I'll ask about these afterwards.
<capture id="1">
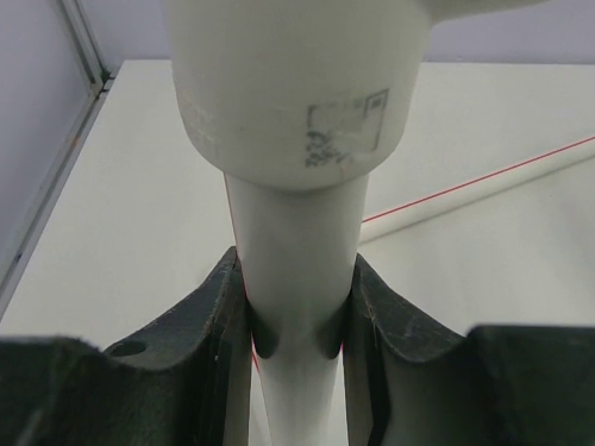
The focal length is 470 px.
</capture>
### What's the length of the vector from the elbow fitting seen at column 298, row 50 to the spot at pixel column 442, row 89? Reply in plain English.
The distance is about 61.2 cm.

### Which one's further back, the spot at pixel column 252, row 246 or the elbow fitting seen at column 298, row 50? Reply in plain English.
I'd go with the spot at pixel column 252, row 246.

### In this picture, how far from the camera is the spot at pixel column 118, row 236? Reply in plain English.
Roughly 48.7 cm.

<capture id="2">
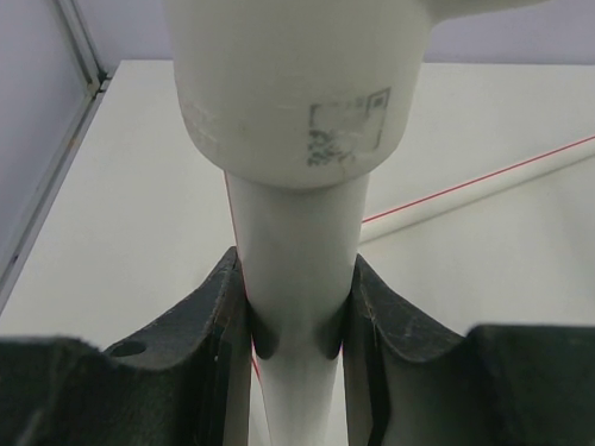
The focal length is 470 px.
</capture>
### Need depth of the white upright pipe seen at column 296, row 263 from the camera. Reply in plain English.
9.7 cm.

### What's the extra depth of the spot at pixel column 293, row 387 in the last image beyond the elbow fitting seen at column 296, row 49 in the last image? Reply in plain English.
Close to 8.0 cm.

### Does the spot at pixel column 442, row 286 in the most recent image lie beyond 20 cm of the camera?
Yep

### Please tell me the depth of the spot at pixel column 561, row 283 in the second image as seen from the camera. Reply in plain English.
Approximately 43.7 cm.

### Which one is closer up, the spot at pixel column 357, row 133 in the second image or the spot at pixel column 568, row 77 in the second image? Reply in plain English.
The spot at pixel column 357, row 133 in the second image.

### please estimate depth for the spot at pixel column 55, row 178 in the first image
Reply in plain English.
Around 58.4 cm.

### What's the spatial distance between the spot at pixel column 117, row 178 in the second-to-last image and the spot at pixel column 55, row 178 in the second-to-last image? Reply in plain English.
10.8 cm or so.

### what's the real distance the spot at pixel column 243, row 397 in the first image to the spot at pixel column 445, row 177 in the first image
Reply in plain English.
About 45.9 cm, straight-line.

